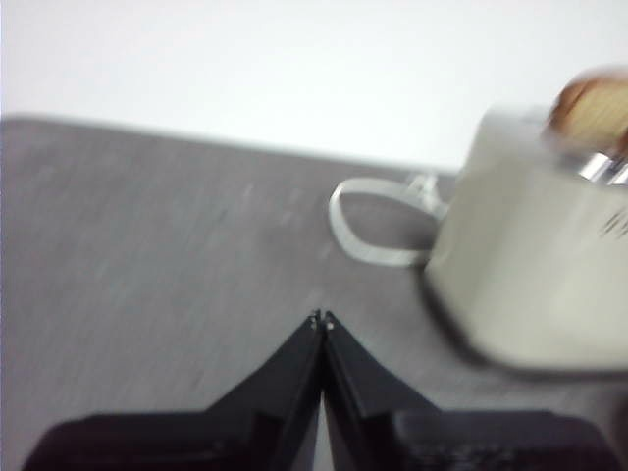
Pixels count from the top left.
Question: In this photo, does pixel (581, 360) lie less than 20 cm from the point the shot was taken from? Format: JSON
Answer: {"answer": false}

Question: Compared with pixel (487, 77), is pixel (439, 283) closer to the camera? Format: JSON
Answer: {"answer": true}

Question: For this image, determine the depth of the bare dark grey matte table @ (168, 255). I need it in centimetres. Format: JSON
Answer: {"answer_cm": 44.4}

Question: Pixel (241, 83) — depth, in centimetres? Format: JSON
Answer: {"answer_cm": 72.7}

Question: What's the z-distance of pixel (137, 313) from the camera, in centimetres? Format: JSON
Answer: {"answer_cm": 36.1}

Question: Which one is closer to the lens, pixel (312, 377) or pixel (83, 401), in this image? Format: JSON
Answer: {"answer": "pixel (312, 377)"}

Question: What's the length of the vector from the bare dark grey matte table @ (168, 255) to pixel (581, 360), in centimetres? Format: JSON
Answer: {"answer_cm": 38.1}

